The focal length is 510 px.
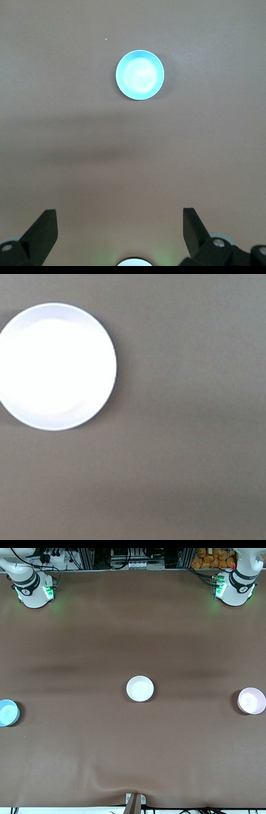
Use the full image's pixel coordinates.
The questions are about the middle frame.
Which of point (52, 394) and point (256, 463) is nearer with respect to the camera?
point (52, 394)

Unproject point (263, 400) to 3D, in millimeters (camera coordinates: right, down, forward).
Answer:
(135, -5, 564)

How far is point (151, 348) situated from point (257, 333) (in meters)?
0.108

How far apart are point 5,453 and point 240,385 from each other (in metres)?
0.258

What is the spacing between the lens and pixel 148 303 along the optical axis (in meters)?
0.536

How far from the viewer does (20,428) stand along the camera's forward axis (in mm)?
534

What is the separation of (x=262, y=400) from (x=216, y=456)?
75 millimetres

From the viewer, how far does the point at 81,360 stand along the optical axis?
1.720 feet

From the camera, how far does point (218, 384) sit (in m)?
0.555

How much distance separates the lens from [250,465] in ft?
1.873

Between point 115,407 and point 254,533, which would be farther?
point 254,533

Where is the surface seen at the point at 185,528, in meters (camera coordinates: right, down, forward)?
(0.059, 0.137, 0.570)

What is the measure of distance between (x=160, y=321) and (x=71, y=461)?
172 mm

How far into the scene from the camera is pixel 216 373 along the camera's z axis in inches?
21.80

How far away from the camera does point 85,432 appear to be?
54.4cm

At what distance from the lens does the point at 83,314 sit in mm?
509
